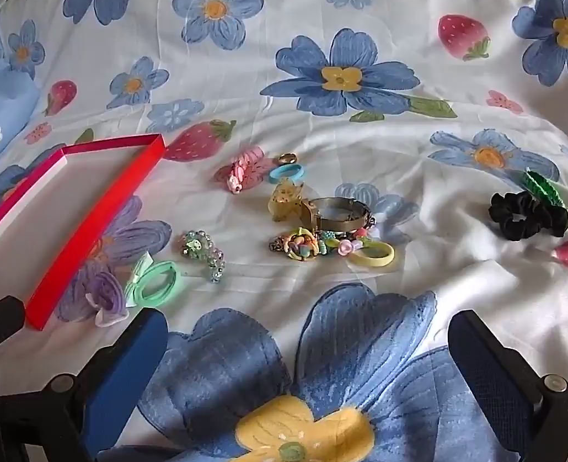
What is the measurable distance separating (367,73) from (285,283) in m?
0.479

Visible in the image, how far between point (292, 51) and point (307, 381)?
24.10 inches

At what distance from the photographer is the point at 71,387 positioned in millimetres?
66

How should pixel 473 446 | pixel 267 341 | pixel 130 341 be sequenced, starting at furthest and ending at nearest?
pixel 267 341 > pixel 473 446 > pixel 130 341

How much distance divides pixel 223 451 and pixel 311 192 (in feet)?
0.872

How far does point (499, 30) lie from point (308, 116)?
1.550ft

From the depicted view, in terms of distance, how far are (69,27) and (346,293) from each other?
83.7cm

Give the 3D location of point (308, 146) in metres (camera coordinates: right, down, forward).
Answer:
(0.031, -0.107, 0.423)

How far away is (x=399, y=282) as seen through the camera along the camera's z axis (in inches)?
9.35

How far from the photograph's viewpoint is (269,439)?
5.94 inches

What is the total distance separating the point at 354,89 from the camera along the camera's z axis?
1.842 ft

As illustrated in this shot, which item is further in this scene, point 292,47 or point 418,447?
point 292,47

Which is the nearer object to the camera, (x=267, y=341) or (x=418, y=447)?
(x=418, y=447)

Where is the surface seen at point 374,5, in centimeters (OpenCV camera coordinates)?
(17.6, -44.9, 55.2)

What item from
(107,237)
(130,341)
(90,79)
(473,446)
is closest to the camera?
(130,341)

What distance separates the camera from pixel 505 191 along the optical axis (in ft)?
0.992

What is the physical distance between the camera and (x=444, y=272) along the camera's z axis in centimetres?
24.3

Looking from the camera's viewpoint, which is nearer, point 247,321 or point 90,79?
point 247,321

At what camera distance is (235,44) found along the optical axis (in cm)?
59.8

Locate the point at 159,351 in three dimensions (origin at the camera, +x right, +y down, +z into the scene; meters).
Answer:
(-0.042, 0.041, 0.104)

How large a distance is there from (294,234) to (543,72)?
64.0 centimetres

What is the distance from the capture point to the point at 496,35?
51.3cm

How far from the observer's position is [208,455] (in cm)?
14.1
